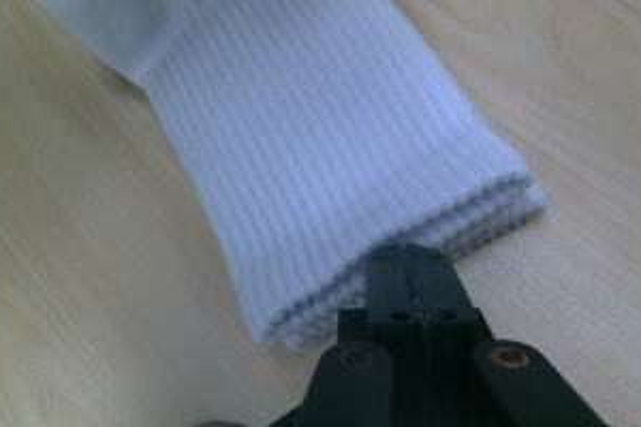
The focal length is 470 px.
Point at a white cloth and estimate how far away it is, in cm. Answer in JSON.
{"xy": [345, 159], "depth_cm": 10.8}
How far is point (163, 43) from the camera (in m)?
0.144
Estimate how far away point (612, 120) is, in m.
0.117
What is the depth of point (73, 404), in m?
0.131
